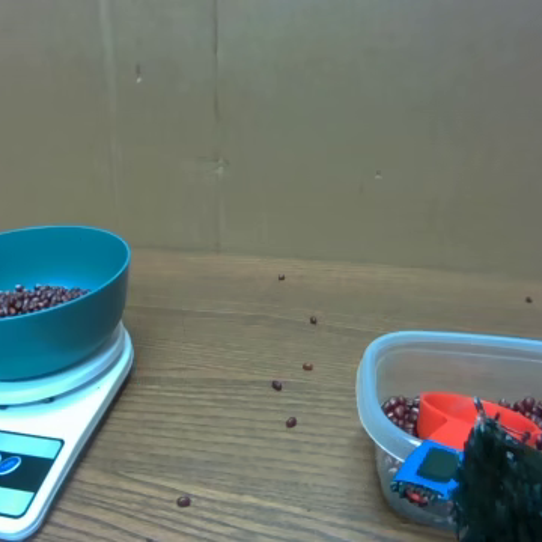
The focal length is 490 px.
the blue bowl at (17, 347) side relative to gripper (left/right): left
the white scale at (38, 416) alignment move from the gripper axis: left 13.2 centimeters / down 16.3 centimeters
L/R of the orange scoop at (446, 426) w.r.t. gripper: right
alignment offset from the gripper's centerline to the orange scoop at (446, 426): right 11.3 centimeters / down 10.7 centimeters
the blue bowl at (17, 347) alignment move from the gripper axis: left 13.8 centimeters / down 10.8 centimeters
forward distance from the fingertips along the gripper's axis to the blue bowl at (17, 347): 19.6 centimeters
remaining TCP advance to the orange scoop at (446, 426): 12.3 centimeters
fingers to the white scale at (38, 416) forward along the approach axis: 19.3 centimeters
